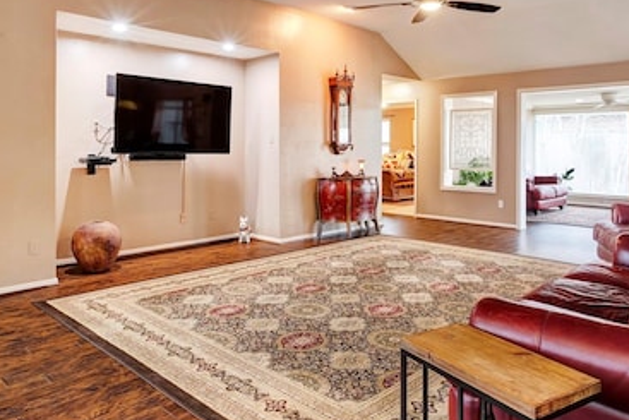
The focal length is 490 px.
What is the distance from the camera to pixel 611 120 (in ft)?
36.6

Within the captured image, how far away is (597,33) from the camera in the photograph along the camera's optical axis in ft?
20.5

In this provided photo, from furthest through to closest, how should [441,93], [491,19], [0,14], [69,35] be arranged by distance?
1. [441,93]
2. [491,19]
3. [69,35]
4. [0,14]

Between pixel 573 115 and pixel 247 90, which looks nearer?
pixel 247 90

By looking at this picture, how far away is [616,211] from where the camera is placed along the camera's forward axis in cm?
529

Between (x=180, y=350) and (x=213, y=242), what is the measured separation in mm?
3445

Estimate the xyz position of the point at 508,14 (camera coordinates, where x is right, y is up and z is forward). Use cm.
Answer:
(256, 259, 623)

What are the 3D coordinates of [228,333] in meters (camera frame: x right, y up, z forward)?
(-0.57, -0.80, 3.43)

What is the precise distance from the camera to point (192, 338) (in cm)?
335

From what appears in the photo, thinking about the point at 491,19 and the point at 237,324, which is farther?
the point at 491,19

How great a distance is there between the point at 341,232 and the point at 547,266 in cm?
280

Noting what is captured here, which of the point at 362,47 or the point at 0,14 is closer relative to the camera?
the point at 0,14

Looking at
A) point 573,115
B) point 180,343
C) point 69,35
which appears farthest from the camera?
point 573,115

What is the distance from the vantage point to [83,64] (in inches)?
210

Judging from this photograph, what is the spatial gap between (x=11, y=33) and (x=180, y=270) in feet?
8.74

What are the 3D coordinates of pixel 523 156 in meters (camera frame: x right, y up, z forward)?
(3.36, 0.88, 7.86)

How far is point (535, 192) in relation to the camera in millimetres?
9214

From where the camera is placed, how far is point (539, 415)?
1297mm

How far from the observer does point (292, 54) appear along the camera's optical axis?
20.7ft

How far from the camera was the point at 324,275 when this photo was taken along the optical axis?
4.87m

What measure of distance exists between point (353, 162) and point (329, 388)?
4.74 m

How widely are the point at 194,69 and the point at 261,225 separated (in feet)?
7.40

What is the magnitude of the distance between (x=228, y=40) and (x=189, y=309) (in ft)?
10.8
